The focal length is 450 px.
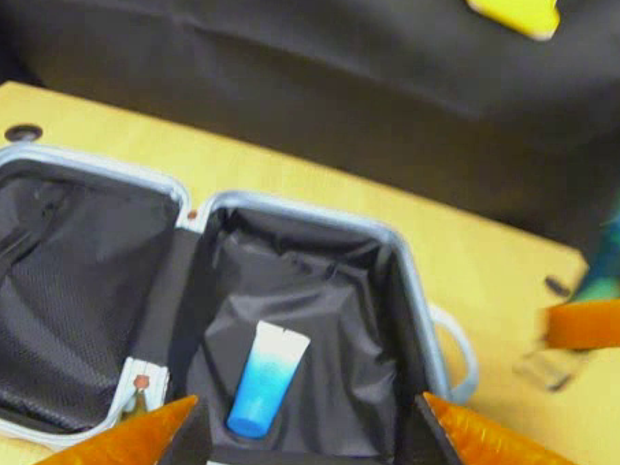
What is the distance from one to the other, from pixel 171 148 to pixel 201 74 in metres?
0.13

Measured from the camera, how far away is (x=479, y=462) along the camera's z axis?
0.313 ft

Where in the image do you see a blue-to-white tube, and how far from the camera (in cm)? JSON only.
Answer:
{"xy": [267, 382], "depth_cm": 32.3}

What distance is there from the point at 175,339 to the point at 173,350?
13mm

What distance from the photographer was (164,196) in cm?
41.4

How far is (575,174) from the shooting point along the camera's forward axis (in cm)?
63.5

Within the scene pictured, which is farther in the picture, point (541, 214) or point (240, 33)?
point (541, 214)

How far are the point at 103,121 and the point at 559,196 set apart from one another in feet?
2.49

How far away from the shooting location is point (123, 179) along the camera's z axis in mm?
406

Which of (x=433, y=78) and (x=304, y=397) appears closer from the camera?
(x=304, y=397)

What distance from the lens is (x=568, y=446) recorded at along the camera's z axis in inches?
14.60

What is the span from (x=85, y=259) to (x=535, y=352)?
1.718ft

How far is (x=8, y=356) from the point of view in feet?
0.74

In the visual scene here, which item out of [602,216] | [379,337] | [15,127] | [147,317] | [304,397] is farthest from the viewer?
[602,216]

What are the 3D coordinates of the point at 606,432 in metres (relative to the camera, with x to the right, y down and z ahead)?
(0.374, 0.293, 0.401)

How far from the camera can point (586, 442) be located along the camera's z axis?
15.03 inches

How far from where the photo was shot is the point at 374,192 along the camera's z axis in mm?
670

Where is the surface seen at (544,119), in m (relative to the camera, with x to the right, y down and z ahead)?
(0.355, -0.194, 0.573)
